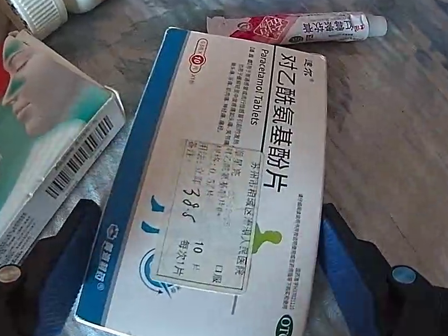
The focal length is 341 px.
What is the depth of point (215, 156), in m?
0.114
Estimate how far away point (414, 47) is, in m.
0.167
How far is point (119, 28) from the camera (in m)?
0.169
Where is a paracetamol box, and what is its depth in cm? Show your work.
Position in the image: (221, 185)
Edges: (115, 175), (321, 218)
Span in pixels = √((321 − 115)² + (218 − 175)²) = 210 px
Actual span ≈ 7.0 cm
Depth = focal length × actual span / span in pixels = 341 × 7.0 / 210 = 11.4 cm
